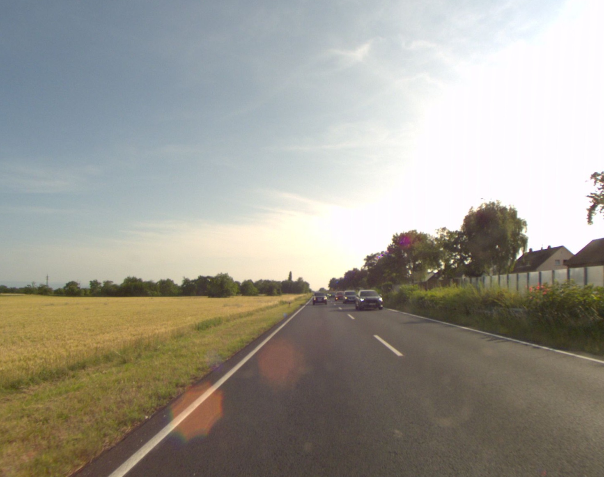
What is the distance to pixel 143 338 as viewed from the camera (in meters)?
15.1

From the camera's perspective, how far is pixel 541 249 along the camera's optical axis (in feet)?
236

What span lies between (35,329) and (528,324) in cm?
2372

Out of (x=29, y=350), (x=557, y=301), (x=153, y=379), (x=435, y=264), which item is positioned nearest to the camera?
(x=153, y=379)

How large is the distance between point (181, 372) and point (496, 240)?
49.8 meters

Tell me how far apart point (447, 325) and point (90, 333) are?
54.5 ft

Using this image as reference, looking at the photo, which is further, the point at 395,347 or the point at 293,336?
the point at 293,336

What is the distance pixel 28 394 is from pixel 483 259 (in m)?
54.6

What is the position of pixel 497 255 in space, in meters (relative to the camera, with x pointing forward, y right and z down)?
(51.92, 27.91, 2.55)

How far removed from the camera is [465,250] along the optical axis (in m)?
55.9

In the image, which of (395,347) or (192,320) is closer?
(395,347)

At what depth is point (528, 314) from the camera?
12.4m

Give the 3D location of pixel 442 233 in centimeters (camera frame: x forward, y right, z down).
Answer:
(6921, 2632, -69)

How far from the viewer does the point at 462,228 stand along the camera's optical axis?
57033 millimetres

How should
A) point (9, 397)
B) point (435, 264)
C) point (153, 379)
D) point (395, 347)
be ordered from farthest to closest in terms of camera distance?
point (435, 264) → point (395, 347) → point (9, 397) → point (153, 379)

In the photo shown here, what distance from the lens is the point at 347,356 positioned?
29.8ft

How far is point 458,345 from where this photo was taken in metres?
10.3

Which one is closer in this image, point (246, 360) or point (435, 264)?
point (246, 360)

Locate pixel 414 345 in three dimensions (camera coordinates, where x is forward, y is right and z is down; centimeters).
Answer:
(1042, 332, 314)

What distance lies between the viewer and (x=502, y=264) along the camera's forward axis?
163 ft

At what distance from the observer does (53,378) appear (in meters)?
9.51

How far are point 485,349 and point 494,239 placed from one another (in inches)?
1769

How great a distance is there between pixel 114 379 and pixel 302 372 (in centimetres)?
420
